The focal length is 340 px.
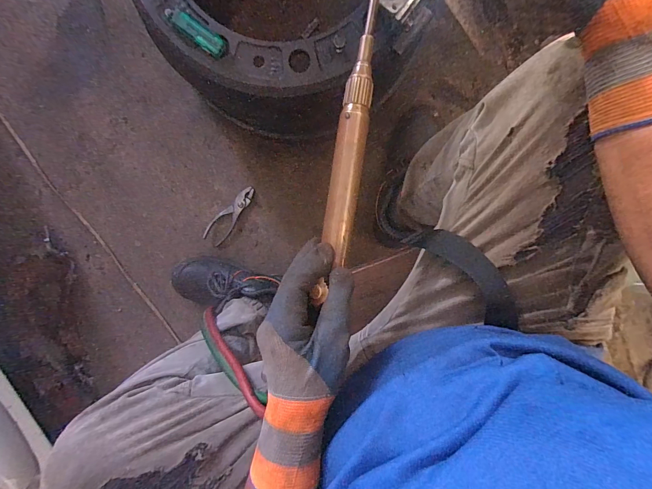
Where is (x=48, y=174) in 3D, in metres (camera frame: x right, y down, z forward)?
(-0.558, -0.140, 0.676)

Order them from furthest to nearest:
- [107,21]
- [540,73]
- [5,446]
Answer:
[107,21] > [5,446] > [540,73]

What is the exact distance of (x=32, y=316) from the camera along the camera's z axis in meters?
0.644

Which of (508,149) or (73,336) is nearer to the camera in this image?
(508,149)

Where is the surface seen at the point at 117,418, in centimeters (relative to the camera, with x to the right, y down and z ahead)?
(-22.3, 18.5, 35.9)

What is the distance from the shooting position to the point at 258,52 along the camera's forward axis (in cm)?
41.7

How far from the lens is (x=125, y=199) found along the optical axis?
2.327 feet

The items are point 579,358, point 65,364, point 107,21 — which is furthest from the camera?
point 65,364

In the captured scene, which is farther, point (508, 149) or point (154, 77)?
point (154, 77)

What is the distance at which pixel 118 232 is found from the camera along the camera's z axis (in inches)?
28.59

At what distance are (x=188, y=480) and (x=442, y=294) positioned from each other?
0.321m

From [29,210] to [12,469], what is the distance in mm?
454

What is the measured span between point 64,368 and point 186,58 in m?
0.681

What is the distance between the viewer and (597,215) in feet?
0.914

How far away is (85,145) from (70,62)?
151mm

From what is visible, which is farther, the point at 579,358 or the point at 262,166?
the point at 262,166

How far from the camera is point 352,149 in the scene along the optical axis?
31.2 cm

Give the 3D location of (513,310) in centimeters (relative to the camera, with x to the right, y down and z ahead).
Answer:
(18.0, 6.3, 32.3)

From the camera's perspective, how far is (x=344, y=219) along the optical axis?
12.38 inches

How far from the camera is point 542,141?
0.928 feet

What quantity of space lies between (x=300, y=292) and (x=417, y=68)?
1.873 feet

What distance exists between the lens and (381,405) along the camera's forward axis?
0.851 feet

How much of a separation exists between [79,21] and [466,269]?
0.789 meters
